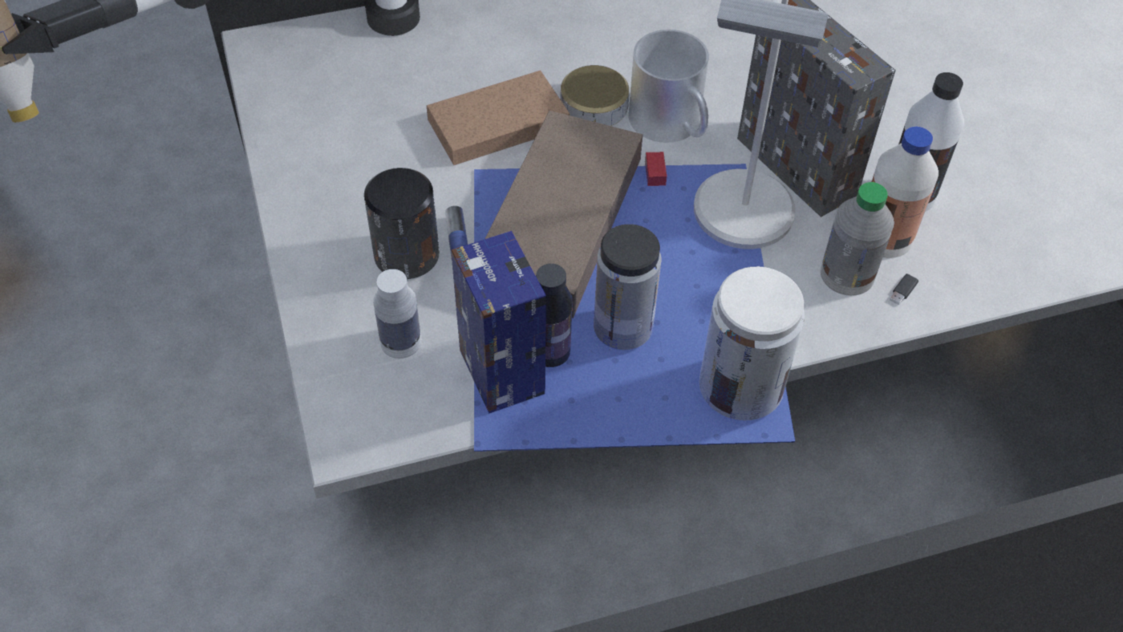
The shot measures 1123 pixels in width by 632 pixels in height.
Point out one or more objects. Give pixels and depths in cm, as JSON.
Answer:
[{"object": "jar", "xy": [626, 286], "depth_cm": 125.5}, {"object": "block", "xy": [655, 168], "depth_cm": 148.4}]

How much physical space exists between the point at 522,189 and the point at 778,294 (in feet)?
1.176

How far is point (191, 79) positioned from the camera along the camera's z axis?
2.711 meters

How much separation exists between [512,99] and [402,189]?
0.872 feet

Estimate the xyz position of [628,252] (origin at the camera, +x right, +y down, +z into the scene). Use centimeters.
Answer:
(6.6, -6.3, 124.7)

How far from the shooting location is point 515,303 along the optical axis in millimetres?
1171

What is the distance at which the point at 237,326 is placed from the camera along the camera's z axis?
7.610 feet

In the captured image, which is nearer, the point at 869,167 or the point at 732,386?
the point at 732,386

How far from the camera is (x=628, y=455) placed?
7.113ft

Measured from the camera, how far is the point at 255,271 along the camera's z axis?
7.867 ft

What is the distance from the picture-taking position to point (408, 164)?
1512mm

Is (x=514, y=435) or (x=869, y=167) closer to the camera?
(x=514, y=435)

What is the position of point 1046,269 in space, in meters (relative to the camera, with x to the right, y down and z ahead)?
(0.551, -0.053, 1.428)

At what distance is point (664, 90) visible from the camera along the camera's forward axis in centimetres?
147.1

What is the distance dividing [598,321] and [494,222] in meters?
0.172

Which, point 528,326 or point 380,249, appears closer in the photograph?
point 528,326

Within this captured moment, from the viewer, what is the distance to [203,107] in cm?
266.0

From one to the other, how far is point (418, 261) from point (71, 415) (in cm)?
110.0
